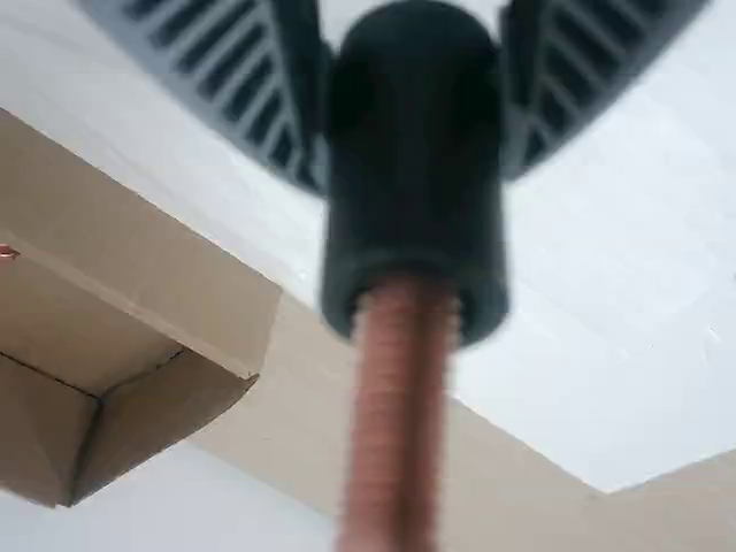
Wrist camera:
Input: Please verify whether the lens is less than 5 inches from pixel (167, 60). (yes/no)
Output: Yes
